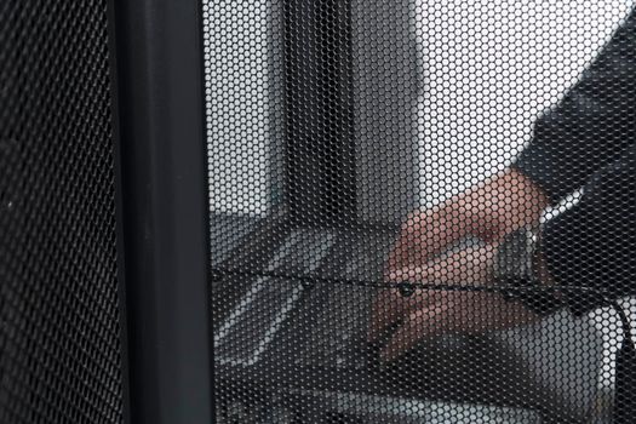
closer to camera (the spot at 499,150 vs the spot at 132,12): The spot at 132,12.
excess range of the spot at 308,302 relative to the spot at 5,176: 43.1cm.
depth at the wristwatch: 117.5cm.
true distance the spot at 5,176 to the wristwatch at 523,273: 54.0cm.
